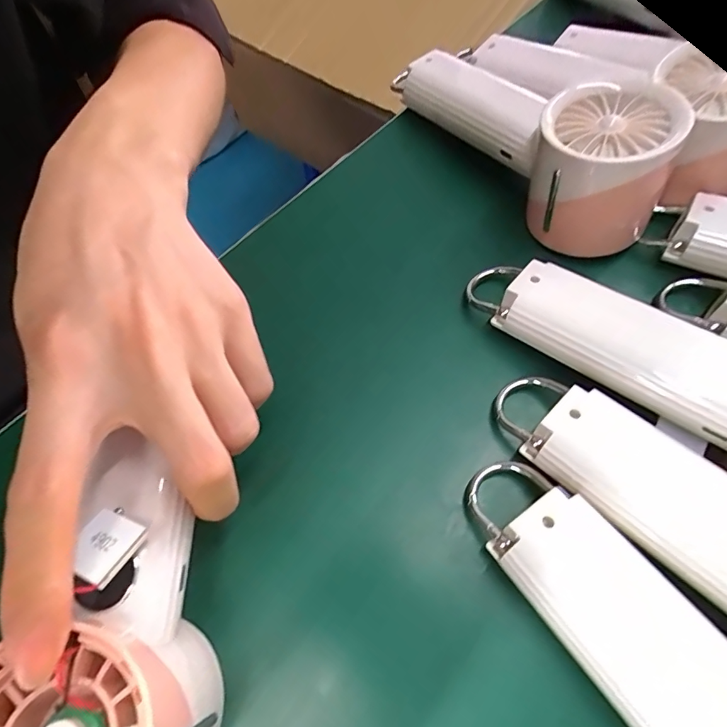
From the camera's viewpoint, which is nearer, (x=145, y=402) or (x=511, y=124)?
(x=145, y=402)

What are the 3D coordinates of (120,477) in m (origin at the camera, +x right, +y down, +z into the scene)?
(-0.087, 0.041, 0.163)

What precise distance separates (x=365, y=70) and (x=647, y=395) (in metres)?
0.405

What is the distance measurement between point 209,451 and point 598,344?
0.158m

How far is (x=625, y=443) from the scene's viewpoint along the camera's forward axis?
0.176 m

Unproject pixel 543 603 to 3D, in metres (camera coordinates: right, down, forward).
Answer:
(0.063, 0.083, 0.158)

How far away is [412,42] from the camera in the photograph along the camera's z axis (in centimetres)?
39.1

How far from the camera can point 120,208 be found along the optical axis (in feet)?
0.556

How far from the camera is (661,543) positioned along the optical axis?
0.524 ft

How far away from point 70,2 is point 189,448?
238 mm

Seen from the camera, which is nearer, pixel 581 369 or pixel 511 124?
pixel 581 369

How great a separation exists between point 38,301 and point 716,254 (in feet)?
0.951

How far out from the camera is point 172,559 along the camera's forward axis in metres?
0.157

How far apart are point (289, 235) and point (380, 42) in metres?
0.207

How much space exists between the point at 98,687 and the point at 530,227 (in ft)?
0.888

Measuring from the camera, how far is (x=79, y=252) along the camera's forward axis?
0.155 m

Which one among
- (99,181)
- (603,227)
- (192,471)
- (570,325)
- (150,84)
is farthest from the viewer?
(603,227)

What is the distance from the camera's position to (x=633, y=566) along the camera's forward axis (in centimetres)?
15.9

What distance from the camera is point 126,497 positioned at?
15.9 cm

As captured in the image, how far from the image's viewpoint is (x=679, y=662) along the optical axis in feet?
0.464

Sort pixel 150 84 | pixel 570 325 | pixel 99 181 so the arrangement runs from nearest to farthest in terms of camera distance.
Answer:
pixel 99 181 → pixel 570 325 → pixel 150 84

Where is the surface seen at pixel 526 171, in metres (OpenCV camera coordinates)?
(0.085, -0.100, 0.238)

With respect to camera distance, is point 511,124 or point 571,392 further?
point 511,124
